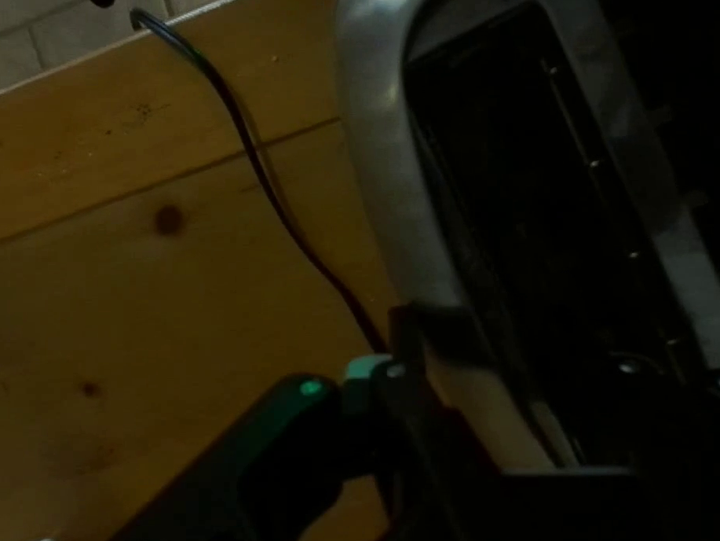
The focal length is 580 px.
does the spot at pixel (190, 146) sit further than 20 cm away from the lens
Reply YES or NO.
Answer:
YES.
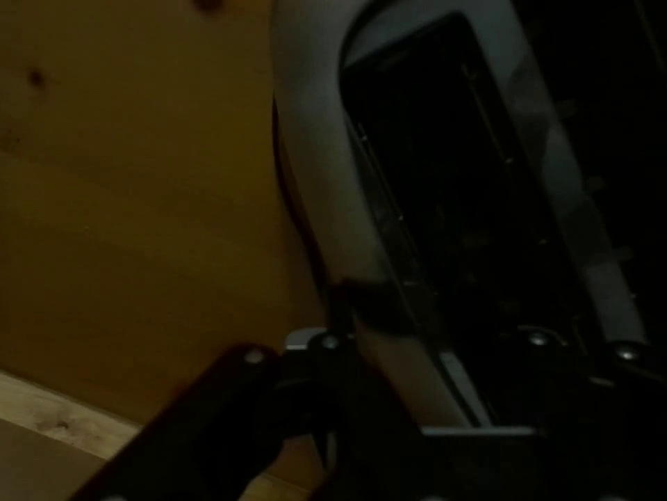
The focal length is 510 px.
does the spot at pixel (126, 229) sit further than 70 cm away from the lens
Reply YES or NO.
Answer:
NO.
